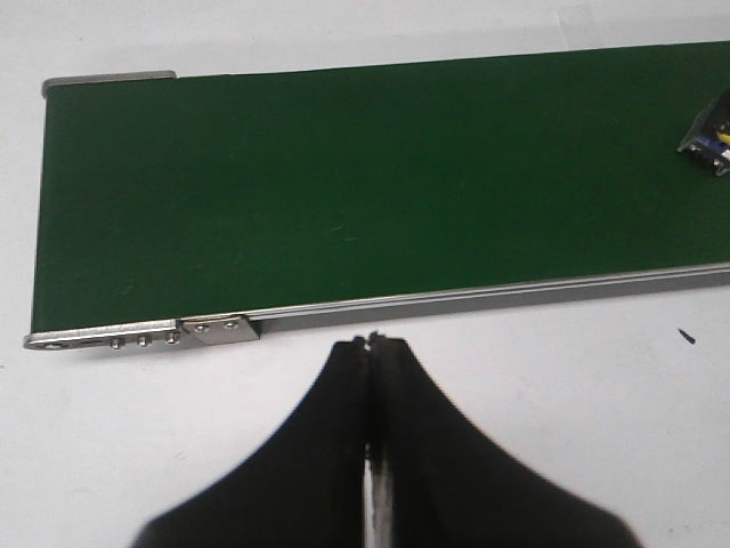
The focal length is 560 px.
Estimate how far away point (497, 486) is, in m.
0.062
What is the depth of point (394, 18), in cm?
44.9
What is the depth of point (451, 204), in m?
0.326
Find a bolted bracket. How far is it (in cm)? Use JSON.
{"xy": [232, 328], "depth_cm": 31.6}
